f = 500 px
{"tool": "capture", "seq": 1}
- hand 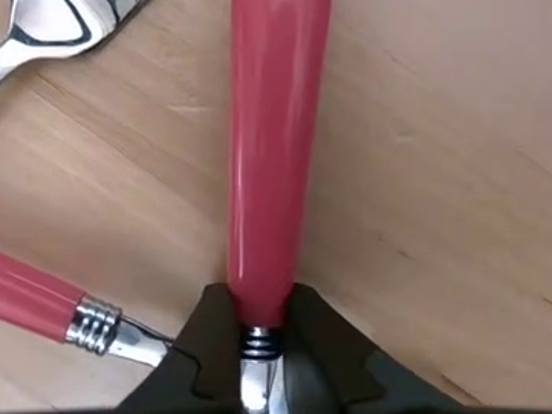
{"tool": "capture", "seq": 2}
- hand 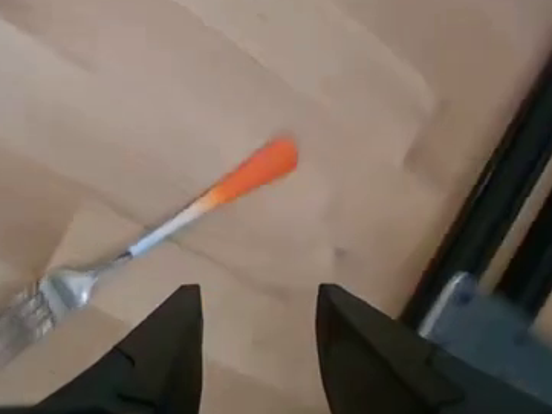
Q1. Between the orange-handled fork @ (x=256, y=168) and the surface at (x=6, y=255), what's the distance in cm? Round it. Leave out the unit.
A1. 12

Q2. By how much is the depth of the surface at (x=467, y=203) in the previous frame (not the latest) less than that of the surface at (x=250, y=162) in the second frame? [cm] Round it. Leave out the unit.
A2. 14

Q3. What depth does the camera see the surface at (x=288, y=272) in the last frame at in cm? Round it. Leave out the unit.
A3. 26

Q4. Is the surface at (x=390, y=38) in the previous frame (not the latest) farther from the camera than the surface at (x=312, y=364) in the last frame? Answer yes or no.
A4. No

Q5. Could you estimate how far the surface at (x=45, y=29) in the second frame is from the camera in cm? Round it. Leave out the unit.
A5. 20

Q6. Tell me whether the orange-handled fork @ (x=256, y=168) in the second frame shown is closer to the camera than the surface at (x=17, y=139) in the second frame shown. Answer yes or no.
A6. No

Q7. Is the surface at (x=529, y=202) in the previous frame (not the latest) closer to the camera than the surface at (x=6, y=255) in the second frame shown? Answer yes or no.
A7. Yes

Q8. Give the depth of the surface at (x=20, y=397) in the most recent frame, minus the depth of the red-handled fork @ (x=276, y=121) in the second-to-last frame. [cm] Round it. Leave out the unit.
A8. 13

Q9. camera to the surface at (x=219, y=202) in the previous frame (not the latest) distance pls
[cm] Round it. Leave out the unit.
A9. 11

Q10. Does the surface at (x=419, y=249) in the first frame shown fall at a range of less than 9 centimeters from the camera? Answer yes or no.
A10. No

